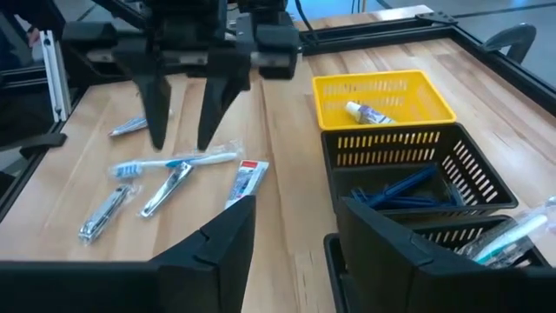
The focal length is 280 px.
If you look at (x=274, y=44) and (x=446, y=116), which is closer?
(x=274, y=44)

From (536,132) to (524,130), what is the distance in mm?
13

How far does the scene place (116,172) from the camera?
36.2 cm

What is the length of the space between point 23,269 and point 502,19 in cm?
337.0

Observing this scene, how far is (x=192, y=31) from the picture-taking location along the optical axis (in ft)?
0.737

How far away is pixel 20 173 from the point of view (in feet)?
1.259

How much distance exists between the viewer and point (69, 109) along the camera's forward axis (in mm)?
477

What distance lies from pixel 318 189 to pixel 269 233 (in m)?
0.077

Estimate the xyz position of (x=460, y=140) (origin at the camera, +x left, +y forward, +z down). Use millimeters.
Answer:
(-197, 300, -19)

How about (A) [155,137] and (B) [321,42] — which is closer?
(A) [155,137]

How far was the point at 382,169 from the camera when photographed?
0.337 meters

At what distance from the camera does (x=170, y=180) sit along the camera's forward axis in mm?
344

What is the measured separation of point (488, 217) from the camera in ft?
0.730

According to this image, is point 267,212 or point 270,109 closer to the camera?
point 267,212

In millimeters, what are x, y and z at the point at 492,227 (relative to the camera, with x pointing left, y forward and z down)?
(-172, 222, 55)

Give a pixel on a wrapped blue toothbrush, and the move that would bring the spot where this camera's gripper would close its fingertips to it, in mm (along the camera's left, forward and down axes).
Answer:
(174, 163), offset (140, 253, -11)

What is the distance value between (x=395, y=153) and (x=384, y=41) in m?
0.327

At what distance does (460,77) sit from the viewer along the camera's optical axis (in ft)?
1.513
